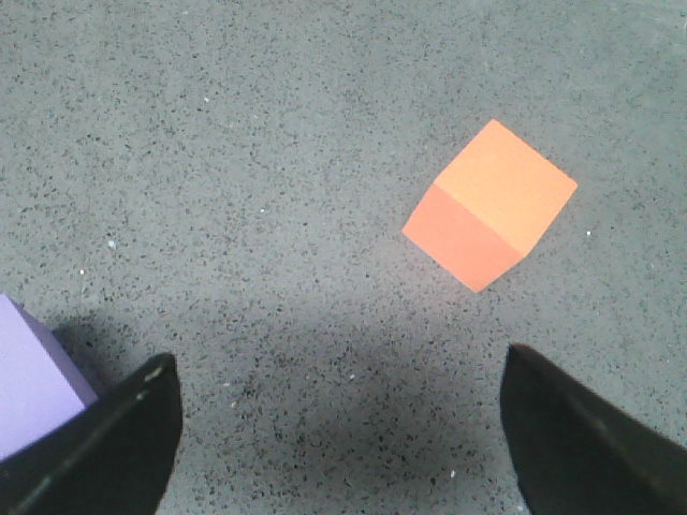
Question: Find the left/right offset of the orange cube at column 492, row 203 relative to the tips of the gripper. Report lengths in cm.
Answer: right: 7.4

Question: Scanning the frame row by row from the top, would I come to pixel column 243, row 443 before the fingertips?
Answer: no

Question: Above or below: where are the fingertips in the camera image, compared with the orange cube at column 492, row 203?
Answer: below

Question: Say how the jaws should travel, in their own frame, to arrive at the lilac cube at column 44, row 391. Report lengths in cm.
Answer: left: 11.5 / down: 5.1 / forward: 7.0

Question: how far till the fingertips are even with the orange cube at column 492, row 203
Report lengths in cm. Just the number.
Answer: 16.7

